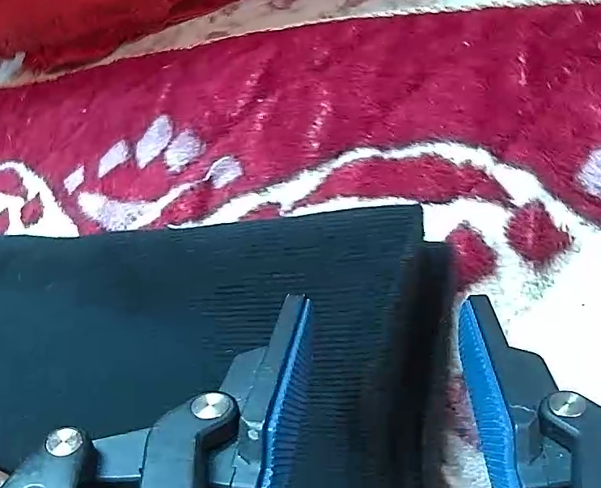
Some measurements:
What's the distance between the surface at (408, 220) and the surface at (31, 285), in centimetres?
18.6 centimetres

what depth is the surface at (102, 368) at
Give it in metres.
0.187 metres

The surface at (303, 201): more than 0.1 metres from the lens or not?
Yes

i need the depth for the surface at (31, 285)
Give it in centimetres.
22.2 centimetres

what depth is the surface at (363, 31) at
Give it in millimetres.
235 millimetres

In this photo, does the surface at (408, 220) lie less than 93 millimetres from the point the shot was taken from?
No

